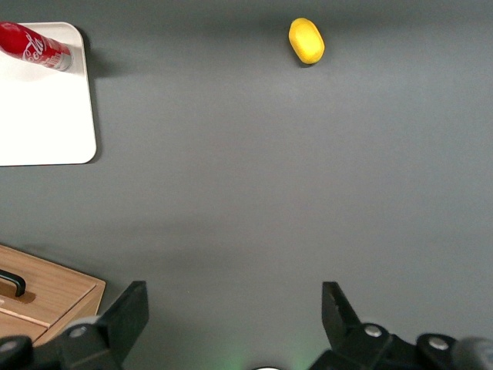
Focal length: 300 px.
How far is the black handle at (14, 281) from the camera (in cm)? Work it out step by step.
Physical size ≈ 5.0 cm
Endpoints: (6, 271), (23, 292)
Size in pixels = √((23 - 6)² + (292 - 271)²) = 27 px
Depth = focal length × physical size / size in pixels = 300 × 5.0 / 27 = 55.6 cm
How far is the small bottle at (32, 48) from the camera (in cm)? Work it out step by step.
Physical size ≈ 4.8 cm
Endpoints: (27, 60), (39, 34)
Size in pixels = √((39 - 27)² + (60 - 34)²) = 29 px
Depth = focal length × physical size / size in pixels = 300 × 4.8 / 29 = 49.7 cm
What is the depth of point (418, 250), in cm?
66.1
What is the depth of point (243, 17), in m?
0.567
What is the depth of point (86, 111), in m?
0.595
